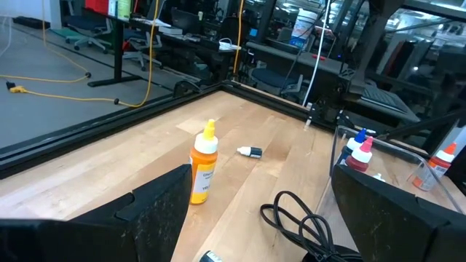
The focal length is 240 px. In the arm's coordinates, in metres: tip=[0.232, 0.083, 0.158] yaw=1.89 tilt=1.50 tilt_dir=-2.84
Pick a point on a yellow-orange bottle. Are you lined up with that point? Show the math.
Yellow-orange bottle: at (202, 156)
Where the gripper would land if it went straight down: below the image
Error right in the image ≈ -0.026 m
Error up in the image ≈ 0.163 m
Image right, in the arm's axes = (cos(yaw), sin(yaw)) = (cos(1.89), sin(1.89)) = (-0.314, 0.949)
Image up, in the arm's axes = (-sin(yaw), cos(yaw)) = (-0.949, -0.314)
Move = error right × image right + error up × image up = -0.026 × (-0.314, 0.949) + 0.163 × (-0.949, -0.314) = (-0.147, -0.076) m
Goal = tip + move = (0.232, 0.083) + (-0.147, -0.076) = (0.085, 0.007) m
Length of the move = √((-0.147)² + (-0.076)²) = 0.165 m
Lined up (within 0.02 m)? 0.165 ≥ 0.02, so no
